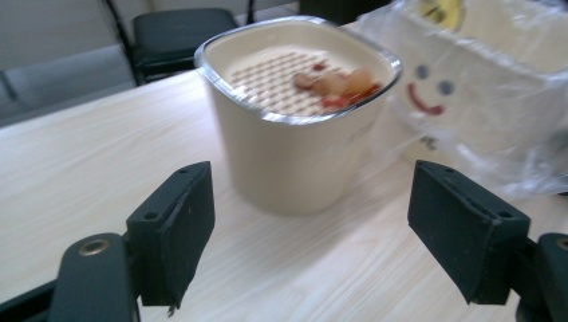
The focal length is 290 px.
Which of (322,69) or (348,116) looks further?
(322,69)

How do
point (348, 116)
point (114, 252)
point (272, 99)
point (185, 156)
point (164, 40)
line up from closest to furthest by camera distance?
point (114, 252) < point (348, 116) < point (272, 99) < point (185, 156) < point (164, 40)

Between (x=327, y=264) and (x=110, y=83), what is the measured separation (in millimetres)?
1599

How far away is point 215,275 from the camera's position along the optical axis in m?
0.24

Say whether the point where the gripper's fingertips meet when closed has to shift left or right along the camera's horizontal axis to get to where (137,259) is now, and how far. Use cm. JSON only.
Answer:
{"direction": "left", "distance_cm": 4.3}

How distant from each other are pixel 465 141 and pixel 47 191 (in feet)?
1.34

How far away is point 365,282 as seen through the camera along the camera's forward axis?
0.24m

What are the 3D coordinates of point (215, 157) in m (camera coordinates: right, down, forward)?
(-0.078, -0.004, 0.329)

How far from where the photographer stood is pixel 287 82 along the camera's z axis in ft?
0.86

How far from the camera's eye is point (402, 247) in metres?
0.27

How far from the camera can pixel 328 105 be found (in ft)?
0.79

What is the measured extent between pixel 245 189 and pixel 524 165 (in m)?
0.24

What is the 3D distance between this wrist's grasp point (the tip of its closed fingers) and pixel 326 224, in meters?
0.17

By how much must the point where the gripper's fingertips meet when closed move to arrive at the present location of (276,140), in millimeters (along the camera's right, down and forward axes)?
(-15, -23, 98)

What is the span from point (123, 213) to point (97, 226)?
2.4 cm

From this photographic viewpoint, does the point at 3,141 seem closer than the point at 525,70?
No

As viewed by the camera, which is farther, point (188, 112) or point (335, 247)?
point (188, 112)

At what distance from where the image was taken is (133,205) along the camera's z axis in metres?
0.28

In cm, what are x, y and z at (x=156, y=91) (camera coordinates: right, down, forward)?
(-18.0, -9.7, 40.7)

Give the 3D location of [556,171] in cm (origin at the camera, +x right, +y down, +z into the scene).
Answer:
(22.7, 0.8, 24.1)

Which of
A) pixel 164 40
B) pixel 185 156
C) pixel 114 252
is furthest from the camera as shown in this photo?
pixel 164 40

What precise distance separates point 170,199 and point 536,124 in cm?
26.7

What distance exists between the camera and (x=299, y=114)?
232mm

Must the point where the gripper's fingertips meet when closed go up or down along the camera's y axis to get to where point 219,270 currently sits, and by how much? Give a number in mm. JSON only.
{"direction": "down", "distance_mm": 84}

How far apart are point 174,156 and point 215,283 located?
154 mm

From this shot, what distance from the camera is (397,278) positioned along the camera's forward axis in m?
0.25

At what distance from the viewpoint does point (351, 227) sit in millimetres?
277
